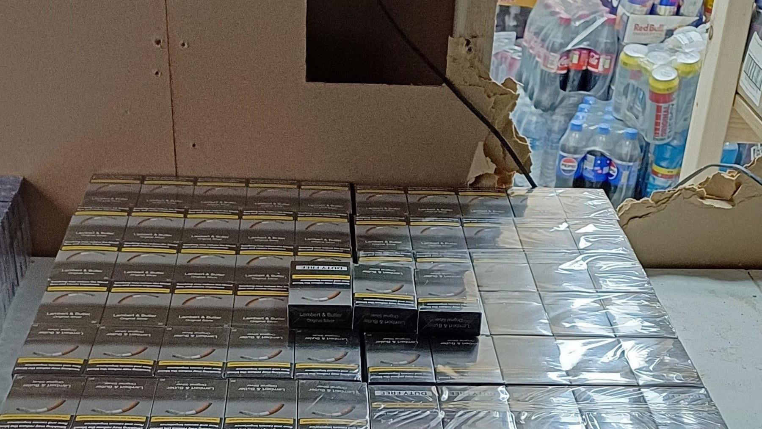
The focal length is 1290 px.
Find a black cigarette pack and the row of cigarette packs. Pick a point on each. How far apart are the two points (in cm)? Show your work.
Black cigarette pack: pixel (56, 350), depth ≈ 104.6 cm
Row of cigarette packs: pixel (355, 357), depth ≈ 106.0 cm
Gap in the image plane ≈ 24.2 cm
Depth gap = 106.0 - 104.6 = 1.4 cm
Distance = √(gap in the image plane² + depth gap²) = √(24.2² + 1.4²) = 24.2 cm
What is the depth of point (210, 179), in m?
1.309
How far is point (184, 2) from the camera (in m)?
1.245
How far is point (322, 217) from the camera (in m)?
1.244
